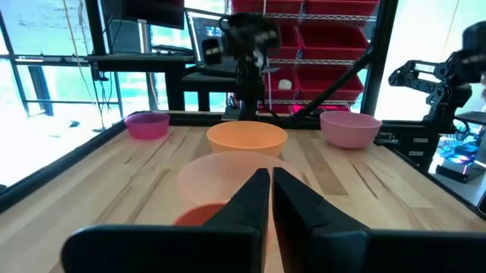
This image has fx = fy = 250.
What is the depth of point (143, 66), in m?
1.064
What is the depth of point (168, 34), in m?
3.114
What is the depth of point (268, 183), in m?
0.088
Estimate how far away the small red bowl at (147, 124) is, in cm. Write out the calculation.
True size ≈ 10.4 cm
Edge pixels: (127, 126), (168, 126)
Size in pixels = 168 − 127 = 41 px
Depth = focal length × true size ÷ size in pixels = 250 × 10.4 ÷ 41 = 63.4 cm
